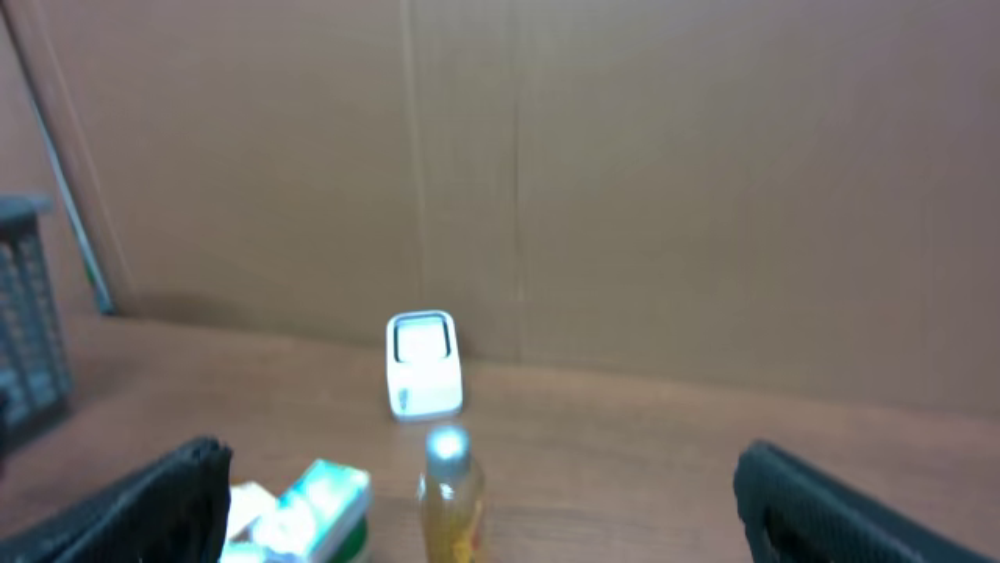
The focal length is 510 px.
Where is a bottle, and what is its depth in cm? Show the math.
Location: (453, 482)
Edges: (417, 495), (483, 493)
Span in pixels = sqrt((483 - 417)**2 + (495 - 493)**2) = 66 px
Physical span ~ 4.6 cm
Distance from the camera = focal length * physical span / span in pixels = 510 * 4.6 / 66 = 35.5 cm
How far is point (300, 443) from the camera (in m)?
0.598
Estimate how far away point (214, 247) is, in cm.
86.6
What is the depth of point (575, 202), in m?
0.640
